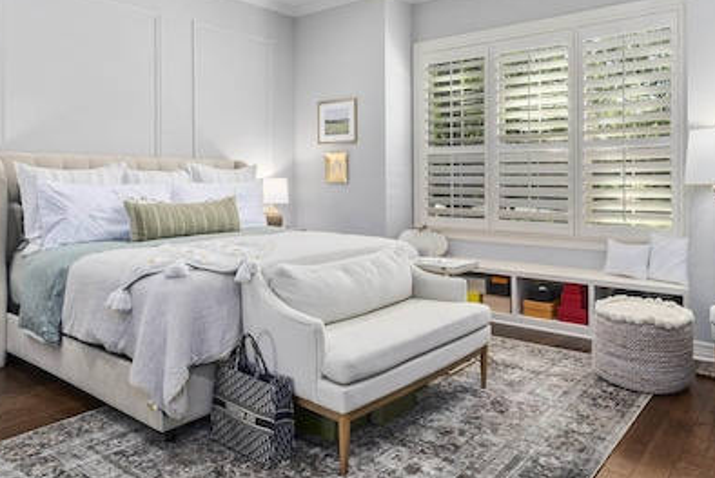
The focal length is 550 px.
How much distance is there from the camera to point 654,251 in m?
3.81

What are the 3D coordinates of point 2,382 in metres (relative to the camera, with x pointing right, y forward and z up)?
(-2.10, 3.57, -0.84)

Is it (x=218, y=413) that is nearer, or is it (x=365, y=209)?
(x=218, y=413)

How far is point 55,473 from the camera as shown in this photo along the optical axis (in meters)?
2.48

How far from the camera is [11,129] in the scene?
159 inches

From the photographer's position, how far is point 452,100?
5044mm

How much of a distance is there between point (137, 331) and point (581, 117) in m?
3.53

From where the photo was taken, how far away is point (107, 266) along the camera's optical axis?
9.63 ft

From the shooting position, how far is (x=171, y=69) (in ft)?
16.0

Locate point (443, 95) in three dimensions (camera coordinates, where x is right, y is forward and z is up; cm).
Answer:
(84, 511, 139)

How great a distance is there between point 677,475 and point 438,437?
1019 mm

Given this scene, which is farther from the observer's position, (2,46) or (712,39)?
(2,46)

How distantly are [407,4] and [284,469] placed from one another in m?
4.42

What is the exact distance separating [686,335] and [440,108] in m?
3.03

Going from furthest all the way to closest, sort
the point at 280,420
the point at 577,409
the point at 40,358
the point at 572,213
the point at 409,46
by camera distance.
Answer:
the point at 409,46
the point at 572,213
the point at 40,358
the point at 577,409
the point at 280,420

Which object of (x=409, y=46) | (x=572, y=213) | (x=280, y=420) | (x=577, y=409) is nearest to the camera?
(x=280, y=420)

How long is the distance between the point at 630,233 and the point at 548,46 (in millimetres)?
1682

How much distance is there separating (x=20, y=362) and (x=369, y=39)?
3801 mm

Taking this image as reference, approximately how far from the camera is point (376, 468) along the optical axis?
2.40 meters

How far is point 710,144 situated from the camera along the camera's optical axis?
120 inches

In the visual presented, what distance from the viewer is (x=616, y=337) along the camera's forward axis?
3.08 meters

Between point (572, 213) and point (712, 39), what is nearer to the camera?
point (712, 39)

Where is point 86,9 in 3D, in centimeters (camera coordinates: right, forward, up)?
(-209, 431, 179)
